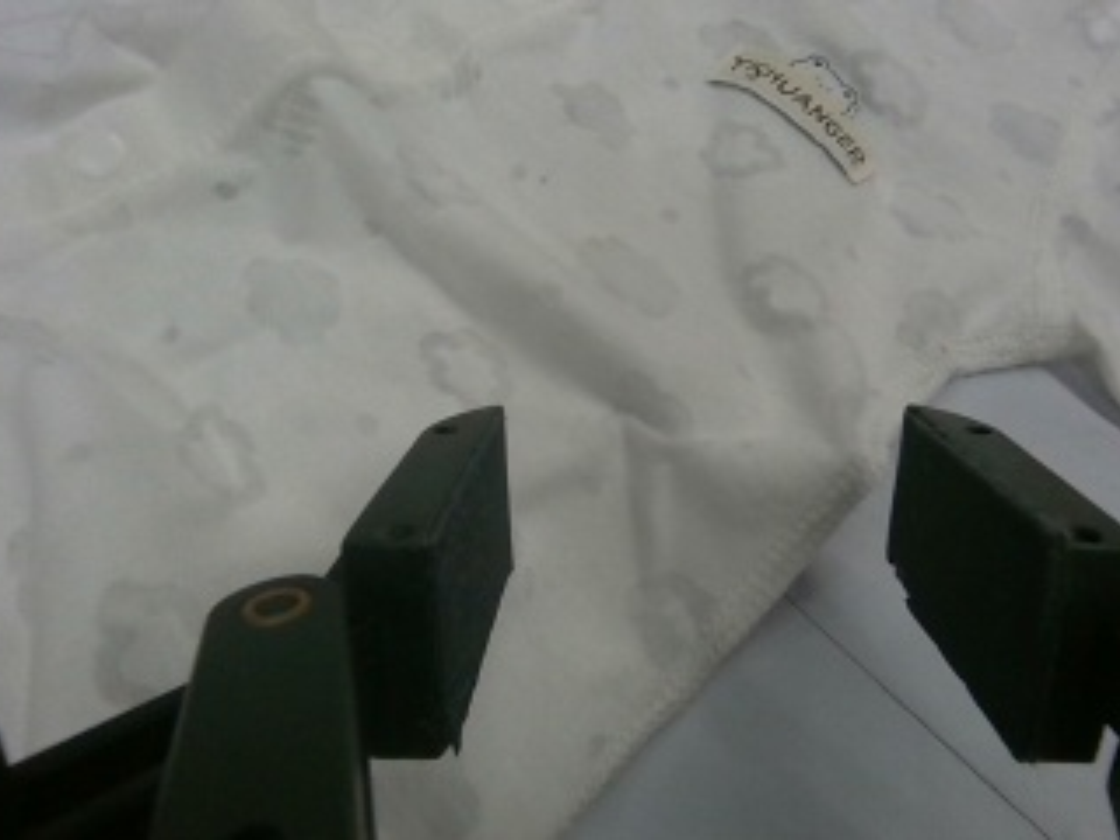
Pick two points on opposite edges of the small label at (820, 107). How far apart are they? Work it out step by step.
Physical span: about 3.3 cm
Edge pixels: (744, 52), (866, 140)
Span in the image = sqrt((866 - 744)^2 + (140 - 52)^2) = 150 px
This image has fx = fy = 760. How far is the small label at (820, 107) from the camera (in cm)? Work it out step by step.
Depth = focal length * physical span / span in the image = 760 * 3.3 / 150 = 16.7 cm
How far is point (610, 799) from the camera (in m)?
0.105
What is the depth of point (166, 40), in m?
0.142
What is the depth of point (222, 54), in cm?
13.9
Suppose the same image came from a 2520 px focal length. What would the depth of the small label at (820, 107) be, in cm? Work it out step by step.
Depth = focal length * physical span / span in the image = 2520 * 3.3 / 150 = 55.4 cm
